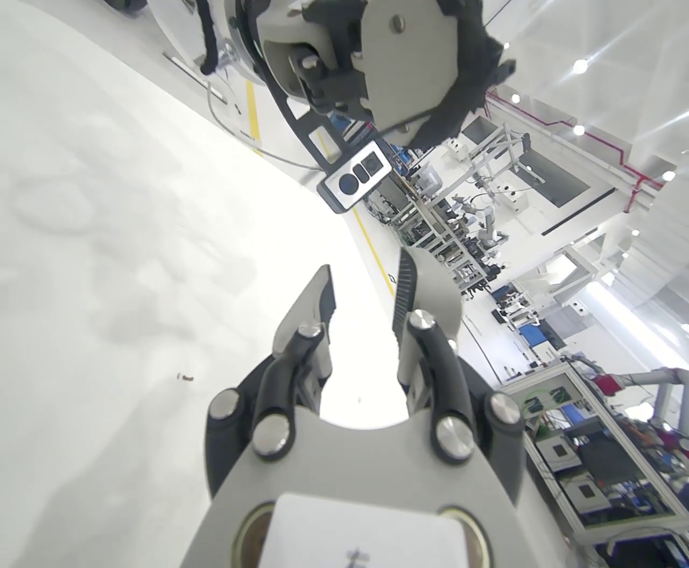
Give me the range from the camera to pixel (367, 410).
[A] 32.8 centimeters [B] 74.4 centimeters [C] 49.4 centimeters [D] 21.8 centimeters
A
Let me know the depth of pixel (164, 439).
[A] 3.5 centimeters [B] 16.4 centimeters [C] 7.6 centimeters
B
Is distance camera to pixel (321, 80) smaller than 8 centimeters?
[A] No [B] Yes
A
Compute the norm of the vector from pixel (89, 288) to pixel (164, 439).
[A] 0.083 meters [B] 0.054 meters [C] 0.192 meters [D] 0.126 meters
D
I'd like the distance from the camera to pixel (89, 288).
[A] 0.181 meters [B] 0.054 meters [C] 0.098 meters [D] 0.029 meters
A
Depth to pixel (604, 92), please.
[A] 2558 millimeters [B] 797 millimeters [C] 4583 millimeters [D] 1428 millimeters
C
